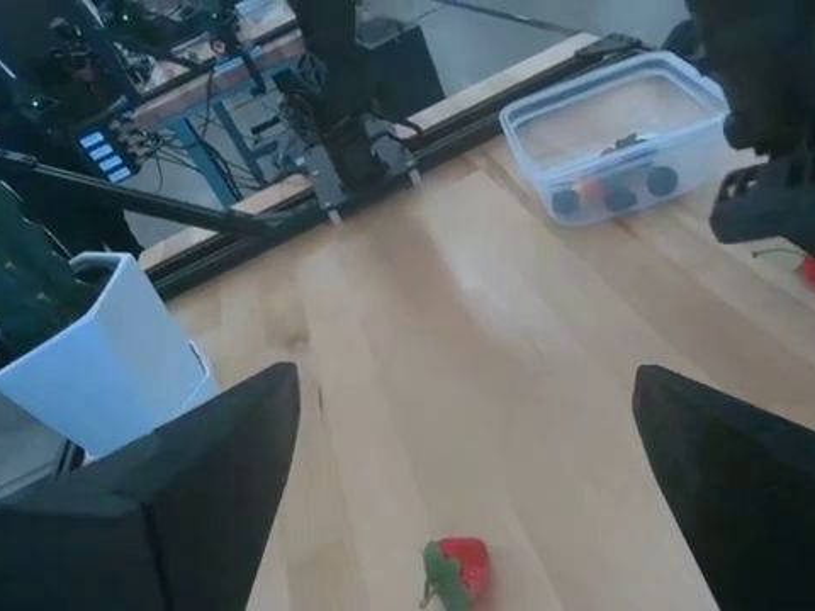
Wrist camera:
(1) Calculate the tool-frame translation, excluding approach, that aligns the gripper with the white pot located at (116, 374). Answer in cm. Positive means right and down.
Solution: -23.7, 13.4
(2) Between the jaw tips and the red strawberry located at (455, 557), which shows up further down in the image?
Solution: the red strawberry located at (455, 557)
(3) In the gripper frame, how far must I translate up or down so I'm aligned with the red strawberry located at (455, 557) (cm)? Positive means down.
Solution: 15.9
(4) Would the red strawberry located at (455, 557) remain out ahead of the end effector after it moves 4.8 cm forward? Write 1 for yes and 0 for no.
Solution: 1
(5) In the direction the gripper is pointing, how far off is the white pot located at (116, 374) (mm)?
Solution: 259
